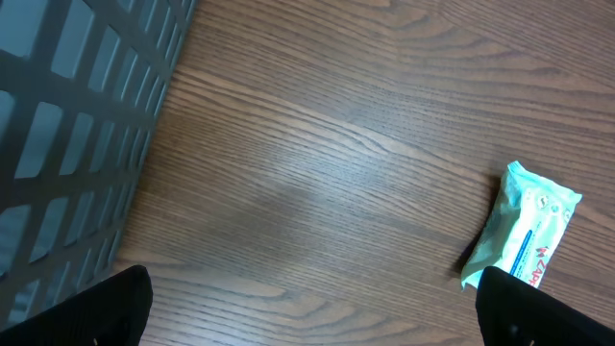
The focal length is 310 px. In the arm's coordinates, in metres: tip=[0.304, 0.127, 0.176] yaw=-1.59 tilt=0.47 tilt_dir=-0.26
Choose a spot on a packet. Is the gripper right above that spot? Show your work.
Packet: pixel (534, 206)
Going straight down, the gripper lands at: (282, 210)
Gap right in the picture ≈ 0.221 m
Gap up in the picture ≈ 0.007 m
Picture right, in the arm's axes = (cos(yaw), sin(yaw)) = (cos(-1.59), sin(-1.59)) = (-0.019, -1.000)
Picture up, in the arm's axes = (-sin(yaw), cos(yaw)) = (1.000, -0.019)
Move = gap right · picture right + gap up · picture up = 0.221 · (-0.019, -1.000) + 0.007 · (1.000, -0.019) = (0.003, -0.221) m
New position = tip + move = (0.304, 0.127) + (0.003, -0.221) = (0.307, -0.094) m
Length of the move = √(0.003² + (-0.221)²) = 0.221 m
Lined up (within 0.02 m)? 0.221 ≥ 0.02, so no
